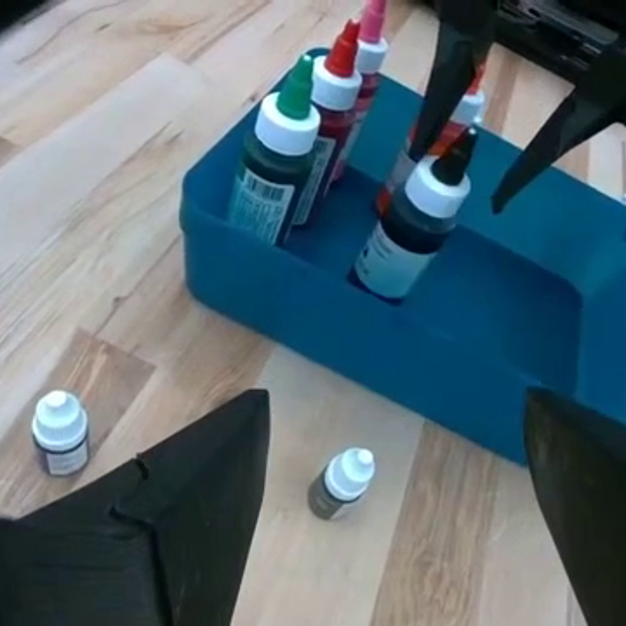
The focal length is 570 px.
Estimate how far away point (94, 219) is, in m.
0.302
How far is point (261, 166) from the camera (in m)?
0.257
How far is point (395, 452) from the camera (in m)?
0.281
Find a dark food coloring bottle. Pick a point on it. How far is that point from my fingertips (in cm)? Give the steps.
Where the fingertips would meet: pixel (402, 417), depth ≈ 11.0 cm
Dark food coloring bottle: pixel (279, 157), depth ≈ 25.3 cm
Forward = object depth - fingertip depth = 25.3 - 11.0 = 14.3 cm
Right of the fingertips ≈ -4.2 cm
Down from the fingertips ≈ -9.2 cm
Total distance = √(forward² + right² + down²) = √(14.3² + (-4.2)² + (-9.2)²) = 17.5 cm
